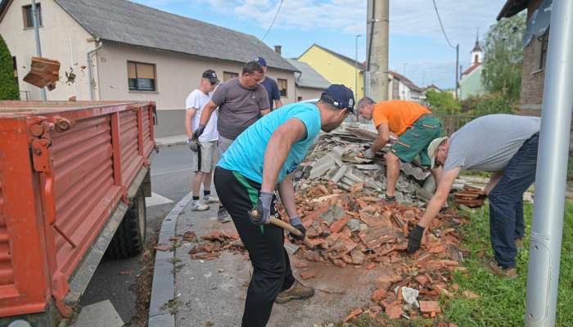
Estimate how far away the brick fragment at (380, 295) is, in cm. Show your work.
Opposite edges: (371, 300), (385, 289)
Real size ≈ 14.3 cm
Apparent size = √((385 - 371)² + (300 - 289)²) = 18 px
Focal length ≈ 400 px
Distance from the camera = focal length · real size / apparent size = 400 · 14.3 / 18 = 317.8 cm
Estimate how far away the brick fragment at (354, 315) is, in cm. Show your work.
Opposite edges: (342, 320), (363, 308)
Real size ≈ 18.1 cm
Apparent size = √((363 - 342)² + (320 - 308)²) = 24 px
Distance from the camera = focal length · real size / apparent size = 400 · 18.1 / 24 = 301.7 cm
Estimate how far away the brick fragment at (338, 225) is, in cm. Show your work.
Opposite edges: (330, 231), (350, 216)
Real size ≈ 27.3 cm
Apparent size = √((350 - 330)² + (231 - 216)²) = 25 px
Distance from the camera = focal length · real size / apparent size = 400 · 27.3 / 25 = 436.8 cm
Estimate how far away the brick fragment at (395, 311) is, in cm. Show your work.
Opposite edges: (385, 311), (402, 311)
Real size ≈ 13.2 cm
Apparent size = 402 - 385 = 17 px
Distance from the camera = focal length · real size / apparent size = 400 · 13.2 / 17 = 310.6 cm
